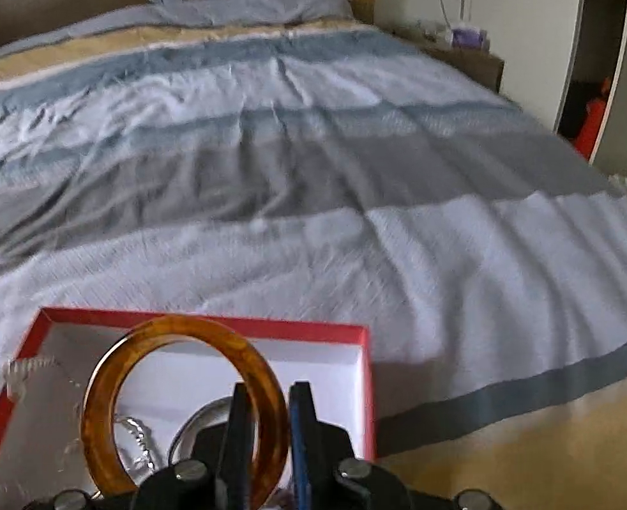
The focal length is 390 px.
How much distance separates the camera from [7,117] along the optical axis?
0.649 meters

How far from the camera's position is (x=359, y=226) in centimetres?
31.9

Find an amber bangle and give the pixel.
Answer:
(124, 365)

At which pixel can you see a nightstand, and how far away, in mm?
[469,53], 1391 mm

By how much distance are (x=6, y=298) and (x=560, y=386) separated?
1.401 ft

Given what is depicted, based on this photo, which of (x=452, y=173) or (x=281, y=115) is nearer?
(x=452, y=173)

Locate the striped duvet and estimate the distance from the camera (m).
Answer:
(278, 167), 0.392 m

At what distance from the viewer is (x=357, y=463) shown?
3.08 inches

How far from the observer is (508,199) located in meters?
0.352

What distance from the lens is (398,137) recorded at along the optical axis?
45.5 cm

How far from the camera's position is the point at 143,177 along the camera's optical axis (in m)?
0.387

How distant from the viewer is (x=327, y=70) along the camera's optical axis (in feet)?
2.288

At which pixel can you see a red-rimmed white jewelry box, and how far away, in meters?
(364, 372), 0.194 meters

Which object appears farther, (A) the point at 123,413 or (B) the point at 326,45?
(B) the point at 326,45

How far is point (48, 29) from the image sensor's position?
47.72 inches

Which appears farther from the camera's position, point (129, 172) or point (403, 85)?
point (403, 85)

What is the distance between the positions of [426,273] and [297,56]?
0.689 metres

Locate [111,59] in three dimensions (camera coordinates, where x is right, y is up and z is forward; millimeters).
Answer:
(-552, 574, 909)

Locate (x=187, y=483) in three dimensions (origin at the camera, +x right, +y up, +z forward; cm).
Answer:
(-2.5, -4.6, 6.7)

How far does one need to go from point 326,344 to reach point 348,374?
2.5cm

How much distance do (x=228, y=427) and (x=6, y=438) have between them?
17.9cm
